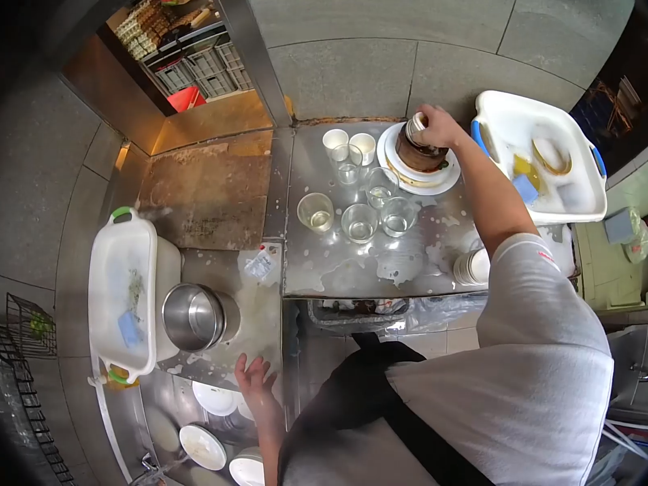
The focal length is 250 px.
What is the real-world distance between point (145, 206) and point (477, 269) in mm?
1023

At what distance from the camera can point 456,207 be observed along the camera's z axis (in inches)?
22.79

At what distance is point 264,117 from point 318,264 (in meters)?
0.519

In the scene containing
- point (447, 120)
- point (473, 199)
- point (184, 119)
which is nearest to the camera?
point (473, 199)

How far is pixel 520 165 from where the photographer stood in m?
0.458

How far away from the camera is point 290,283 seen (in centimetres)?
60.3

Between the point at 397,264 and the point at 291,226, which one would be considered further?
the point at 291,226

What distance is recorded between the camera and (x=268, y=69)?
49.8 centimetres

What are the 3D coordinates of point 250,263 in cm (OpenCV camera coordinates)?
(-19.5, 5.4, 63.7)

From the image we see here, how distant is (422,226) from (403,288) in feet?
0.528

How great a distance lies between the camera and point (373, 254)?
59.4cm

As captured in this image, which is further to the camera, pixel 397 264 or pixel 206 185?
pixel 206 185

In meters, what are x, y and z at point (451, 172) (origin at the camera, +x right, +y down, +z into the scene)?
(0.335, -0.184, 0.577)

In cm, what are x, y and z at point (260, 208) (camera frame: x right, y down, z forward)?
(-17.2, -9.2, 65.5)

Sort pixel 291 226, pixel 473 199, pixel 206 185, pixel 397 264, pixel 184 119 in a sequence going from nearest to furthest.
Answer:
pixel 473 199
pixel 397 264
pixel 291 226
pixel 206 185
pixel 184 119

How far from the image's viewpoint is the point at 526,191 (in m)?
0.438

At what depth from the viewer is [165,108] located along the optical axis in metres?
0.821

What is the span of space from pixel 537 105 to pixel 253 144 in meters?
0.892

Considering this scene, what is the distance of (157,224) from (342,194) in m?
0.611

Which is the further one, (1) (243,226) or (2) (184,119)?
(2) (184,119)

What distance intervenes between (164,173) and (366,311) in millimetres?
919

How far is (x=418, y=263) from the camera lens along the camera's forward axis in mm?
571

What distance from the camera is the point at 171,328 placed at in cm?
53.7
